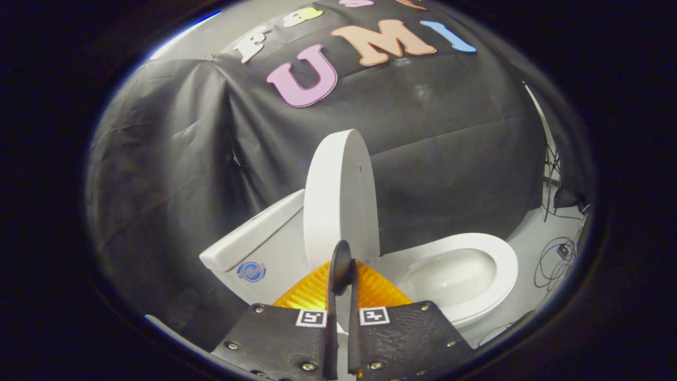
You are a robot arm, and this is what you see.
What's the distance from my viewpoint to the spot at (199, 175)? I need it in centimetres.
44.1 centimetres
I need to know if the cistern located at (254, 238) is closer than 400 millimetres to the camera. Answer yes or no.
yes
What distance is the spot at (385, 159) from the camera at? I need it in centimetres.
53.5 centimetres
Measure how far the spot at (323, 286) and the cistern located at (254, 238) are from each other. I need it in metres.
0.196 metres
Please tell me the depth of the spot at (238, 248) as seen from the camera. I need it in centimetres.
21.7 centimetres
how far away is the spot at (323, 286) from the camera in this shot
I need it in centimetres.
9.9 centimetres
